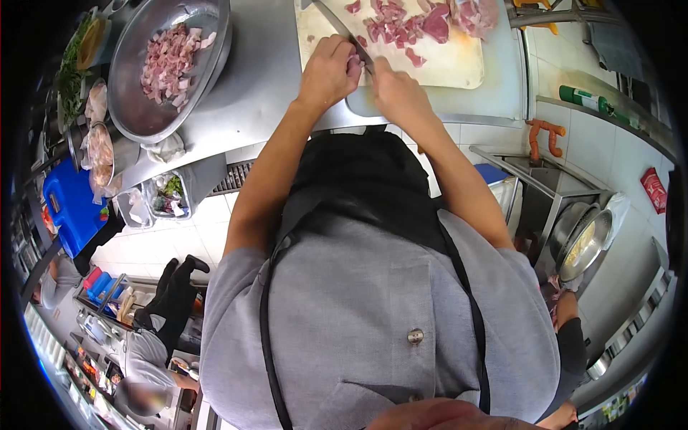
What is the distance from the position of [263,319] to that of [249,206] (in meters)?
0.17

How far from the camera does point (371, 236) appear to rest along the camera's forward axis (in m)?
0.21

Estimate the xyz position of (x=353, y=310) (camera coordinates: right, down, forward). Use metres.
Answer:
(0.004, 0.070, 0.161)

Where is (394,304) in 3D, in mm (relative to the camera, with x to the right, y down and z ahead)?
(36, 65, 160)

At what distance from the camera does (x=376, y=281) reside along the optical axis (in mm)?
176

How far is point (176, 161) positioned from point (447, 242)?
0.59m

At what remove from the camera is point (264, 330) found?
0.524 ft

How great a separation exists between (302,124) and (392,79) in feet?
0.48

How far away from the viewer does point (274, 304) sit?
0.572ft

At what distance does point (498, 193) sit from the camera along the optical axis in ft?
3.35

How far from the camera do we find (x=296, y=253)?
0.708 ft

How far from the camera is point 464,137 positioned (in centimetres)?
123.0

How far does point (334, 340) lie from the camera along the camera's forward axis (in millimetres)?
150

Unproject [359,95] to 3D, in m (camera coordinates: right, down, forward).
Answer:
(0.020, -0.223, 0.346)

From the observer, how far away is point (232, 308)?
0.19m

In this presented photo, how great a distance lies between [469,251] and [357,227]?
0.12 metres
